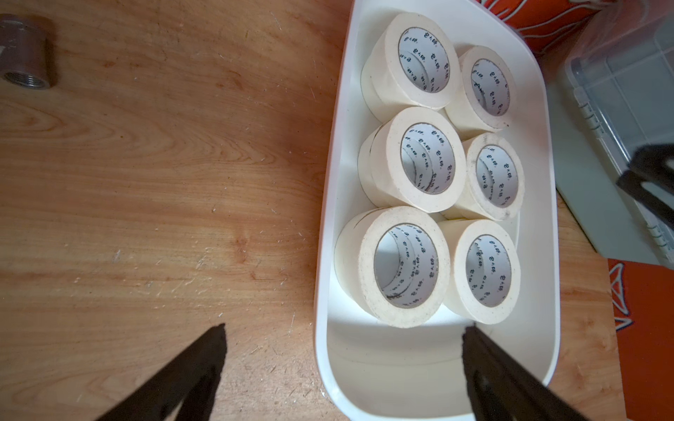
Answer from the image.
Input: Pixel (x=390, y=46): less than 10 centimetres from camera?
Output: No.
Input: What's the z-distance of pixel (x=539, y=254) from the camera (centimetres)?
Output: Roughly 33.5 centimetres.
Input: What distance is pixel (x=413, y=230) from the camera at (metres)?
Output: Roughly 0.263 metres.
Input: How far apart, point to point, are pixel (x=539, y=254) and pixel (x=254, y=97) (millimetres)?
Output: Roughly 429 millimetres.
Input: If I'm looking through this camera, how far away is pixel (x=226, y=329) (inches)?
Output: Roughly 9.4 inches.
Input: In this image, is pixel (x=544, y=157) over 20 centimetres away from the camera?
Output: Yes.
